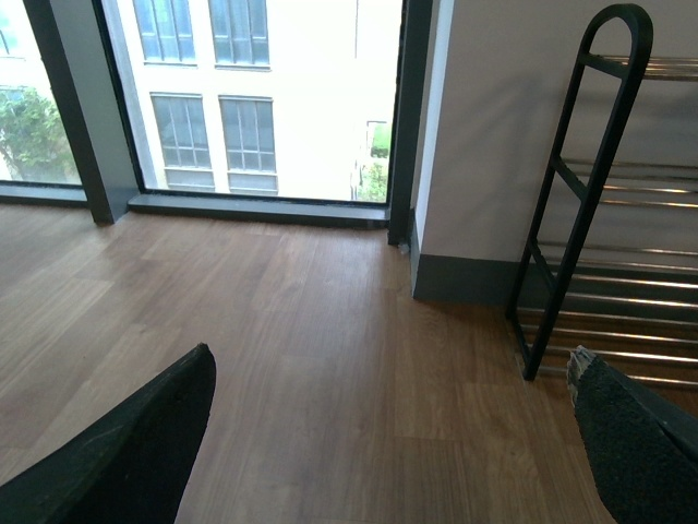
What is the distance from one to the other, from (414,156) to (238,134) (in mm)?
609

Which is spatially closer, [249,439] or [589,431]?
[589,431]

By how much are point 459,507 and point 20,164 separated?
1.694m

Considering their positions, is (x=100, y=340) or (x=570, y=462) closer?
(x=570, y=462)

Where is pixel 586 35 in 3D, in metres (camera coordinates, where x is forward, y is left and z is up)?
(0.552, -0.305, 0.295)

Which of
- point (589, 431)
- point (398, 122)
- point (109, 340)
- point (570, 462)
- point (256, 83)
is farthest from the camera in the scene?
point (256, 83)

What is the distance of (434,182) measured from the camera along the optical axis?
82.9 cm

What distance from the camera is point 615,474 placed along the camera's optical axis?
81 mm

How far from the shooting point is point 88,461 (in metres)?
0.064

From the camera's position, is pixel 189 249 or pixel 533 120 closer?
pixel 533 120

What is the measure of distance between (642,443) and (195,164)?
1541 millimetres

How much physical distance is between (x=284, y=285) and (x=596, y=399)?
93.4 centimetres

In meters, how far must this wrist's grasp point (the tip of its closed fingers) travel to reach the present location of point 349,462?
0.589

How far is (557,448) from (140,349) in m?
0.738

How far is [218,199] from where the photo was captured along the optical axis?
1394 millimetres

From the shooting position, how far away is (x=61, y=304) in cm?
94.6

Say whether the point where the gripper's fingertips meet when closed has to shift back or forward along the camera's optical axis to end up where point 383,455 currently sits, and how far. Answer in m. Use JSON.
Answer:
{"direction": "forward", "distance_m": 0.535}

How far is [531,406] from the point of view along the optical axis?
0.709 metres

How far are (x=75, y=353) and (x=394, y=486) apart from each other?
63.3 centimetres

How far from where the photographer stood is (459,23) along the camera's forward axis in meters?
0.656

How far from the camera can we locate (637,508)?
0.250ft

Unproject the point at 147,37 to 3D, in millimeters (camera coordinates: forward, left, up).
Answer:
(1269, 588, 671)

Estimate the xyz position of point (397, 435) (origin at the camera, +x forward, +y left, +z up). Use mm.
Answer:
(667, -76, -259)

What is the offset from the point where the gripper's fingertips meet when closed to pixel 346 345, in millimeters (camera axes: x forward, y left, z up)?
(728, 12, -130)

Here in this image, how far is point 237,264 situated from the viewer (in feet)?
3.530

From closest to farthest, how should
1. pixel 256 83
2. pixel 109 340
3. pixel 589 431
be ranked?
pixel 589 431, pixel 109 340, pixel 256 83

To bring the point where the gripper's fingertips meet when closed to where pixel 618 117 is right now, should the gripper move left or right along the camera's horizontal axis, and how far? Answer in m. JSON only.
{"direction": "right", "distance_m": 0.299}
